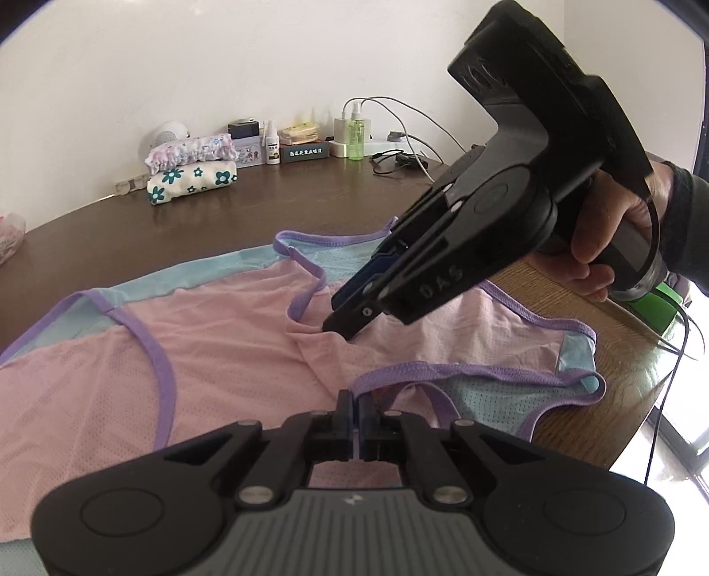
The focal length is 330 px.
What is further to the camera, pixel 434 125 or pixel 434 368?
pixel 434 125

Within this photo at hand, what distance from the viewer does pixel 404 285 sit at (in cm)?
13.8

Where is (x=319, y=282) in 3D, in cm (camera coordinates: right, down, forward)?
(-2.8, -3.0, 25.9)

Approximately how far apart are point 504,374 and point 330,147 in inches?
25.89

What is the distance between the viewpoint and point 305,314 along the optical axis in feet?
0.77

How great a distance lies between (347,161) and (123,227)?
450 millimetres

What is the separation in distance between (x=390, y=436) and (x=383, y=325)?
132 mm

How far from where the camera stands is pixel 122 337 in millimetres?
210

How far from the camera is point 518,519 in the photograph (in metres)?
0.05

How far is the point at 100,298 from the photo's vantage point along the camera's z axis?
0.24 metres

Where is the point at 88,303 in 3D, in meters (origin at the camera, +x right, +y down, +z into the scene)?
(-0.248, -0.016, 0.234)

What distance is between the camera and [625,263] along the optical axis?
140 mm

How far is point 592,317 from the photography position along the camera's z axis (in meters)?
0.25

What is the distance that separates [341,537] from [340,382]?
136 mm

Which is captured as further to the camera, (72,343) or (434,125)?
(434,125)

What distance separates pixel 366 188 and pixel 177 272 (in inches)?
12.66

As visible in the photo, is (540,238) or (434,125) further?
(434,125)

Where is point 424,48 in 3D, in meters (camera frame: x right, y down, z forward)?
(0.186, -0.729, 0.642)

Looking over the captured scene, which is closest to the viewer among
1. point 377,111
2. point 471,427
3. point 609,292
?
point 471,427

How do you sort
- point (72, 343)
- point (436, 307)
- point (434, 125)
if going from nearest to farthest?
1. point (436, 307)
2. point (72, 343)
3. point (434, 125)

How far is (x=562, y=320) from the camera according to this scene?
0.22 metres

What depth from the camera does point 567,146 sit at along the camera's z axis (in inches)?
3.68

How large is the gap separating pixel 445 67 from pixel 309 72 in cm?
39.5
